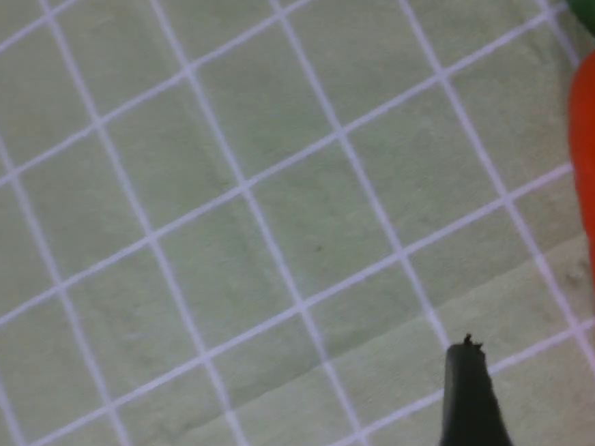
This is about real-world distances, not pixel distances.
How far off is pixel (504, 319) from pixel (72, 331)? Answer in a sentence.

It's about 16.3 cm.

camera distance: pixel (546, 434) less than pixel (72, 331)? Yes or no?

Yes

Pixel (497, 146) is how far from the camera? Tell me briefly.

21.5 cm or so.

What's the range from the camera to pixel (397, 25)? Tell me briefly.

22.6 cm from the camera.

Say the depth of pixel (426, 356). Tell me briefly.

Roughly 21.5 cm.

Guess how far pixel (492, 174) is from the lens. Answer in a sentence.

Pixel (492, 174) sits about 21.5 cm away.

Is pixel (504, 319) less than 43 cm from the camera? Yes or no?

Yes

